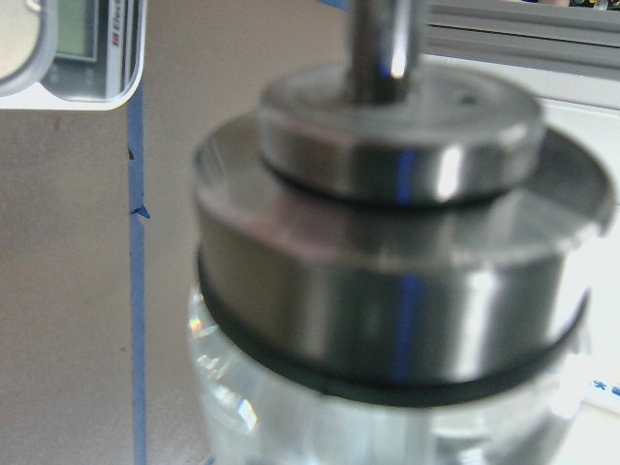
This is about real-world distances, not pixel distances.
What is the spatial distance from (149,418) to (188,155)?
0.577 feet

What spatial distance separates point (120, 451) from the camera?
276 mm

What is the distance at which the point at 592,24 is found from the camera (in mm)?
434

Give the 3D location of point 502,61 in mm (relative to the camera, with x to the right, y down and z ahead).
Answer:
(201, -179, 472)

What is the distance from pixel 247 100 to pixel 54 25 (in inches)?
6.98

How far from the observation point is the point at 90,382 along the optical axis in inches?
9.27

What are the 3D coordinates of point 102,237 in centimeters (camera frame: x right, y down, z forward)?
(-10.1, 0.3, 21.6)

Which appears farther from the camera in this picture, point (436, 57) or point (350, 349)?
point (436, 57)

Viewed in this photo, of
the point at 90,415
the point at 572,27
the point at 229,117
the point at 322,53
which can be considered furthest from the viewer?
the point at 572,27

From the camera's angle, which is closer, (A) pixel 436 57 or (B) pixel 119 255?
(B) pixel 119 255

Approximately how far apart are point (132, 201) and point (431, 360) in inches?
7.12

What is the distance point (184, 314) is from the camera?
0.989 ft

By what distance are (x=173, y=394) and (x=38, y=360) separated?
131mm

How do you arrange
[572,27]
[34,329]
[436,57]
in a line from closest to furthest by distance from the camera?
[34,329] < [572,27] < [436,57]

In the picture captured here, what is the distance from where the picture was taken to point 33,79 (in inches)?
5.05

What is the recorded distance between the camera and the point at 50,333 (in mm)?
203

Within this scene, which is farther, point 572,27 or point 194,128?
point 572,27

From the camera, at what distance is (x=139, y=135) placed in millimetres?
221

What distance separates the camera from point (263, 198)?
0.273 metres

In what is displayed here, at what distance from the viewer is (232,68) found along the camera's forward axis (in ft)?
0.905

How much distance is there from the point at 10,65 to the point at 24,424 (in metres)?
0.164

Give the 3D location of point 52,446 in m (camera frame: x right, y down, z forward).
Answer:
(-0.129, 0.107, 0.222)

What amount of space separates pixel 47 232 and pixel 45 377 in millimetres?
71
